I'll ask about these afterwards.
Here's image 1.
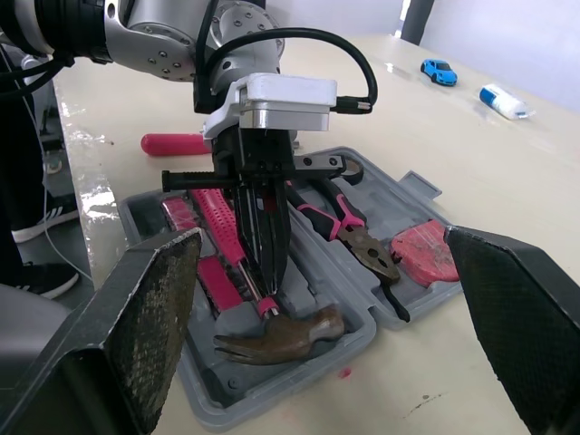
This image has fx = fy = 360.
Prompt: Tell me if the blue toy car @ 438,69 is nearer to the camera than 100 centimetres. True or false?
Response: true

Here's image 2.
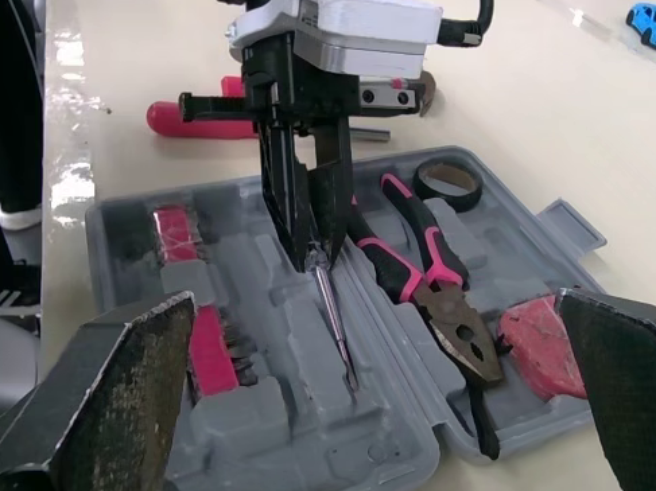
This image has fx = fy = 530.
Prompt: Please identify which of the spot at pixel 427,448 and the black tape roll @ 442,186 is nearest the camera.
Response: the spot at pixel 427,448

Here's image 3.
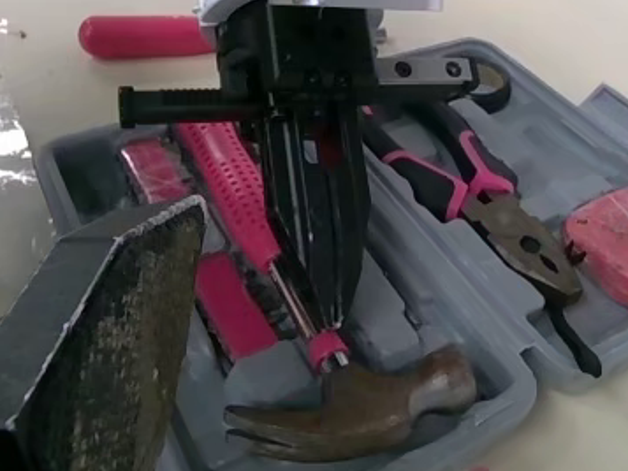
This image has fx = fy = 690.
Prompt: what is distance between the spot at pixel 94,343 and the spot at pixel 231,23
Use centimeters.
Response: approximately 17.8 centimetres

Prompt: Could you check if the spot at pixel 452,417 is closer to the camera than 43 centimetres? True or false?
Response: true

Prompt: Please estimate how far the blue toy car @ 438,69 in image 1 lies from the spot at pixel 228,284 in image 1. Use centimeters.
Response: approximately 65.4 centimetres

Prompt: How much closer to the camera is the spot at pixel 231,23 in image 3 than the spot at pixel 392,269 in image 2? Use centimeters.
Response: 4.5 centimetres

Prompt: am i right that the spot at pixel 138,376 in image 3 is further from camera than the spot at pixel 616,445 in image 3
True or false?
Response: false

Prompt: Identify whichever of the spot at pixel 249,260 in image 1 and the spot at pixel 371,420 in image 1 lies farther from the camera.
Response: the spot at pixel 249,260 in image 1

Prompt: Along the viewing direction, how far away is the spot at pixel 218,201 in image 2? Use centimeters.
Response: approximately 30.2 centimetres

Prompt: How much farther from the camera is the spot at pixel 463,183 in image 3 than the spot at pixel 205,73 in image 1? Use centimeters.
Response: 4.8 centimetres

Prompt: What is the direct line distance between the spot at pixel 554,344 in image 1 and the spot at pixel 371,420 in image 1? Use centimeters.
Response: approximately 15.7 centimetres

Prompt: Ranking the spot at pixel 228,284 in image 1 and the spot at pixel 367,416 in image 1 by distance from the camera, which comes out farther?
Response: the spot at pixel 228,284 in image 1

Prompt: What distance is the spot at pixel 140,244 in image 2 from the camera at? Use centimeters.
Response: approximately 27.6 centimetres

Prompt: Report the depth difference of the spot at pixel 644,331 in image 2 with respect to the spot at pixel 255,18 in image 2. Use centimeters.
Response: approximately -15.5 centimetres

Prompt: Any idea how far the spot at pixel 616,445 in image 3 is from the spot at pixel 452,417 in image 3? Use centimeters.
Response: approximately 5.5 centimetres

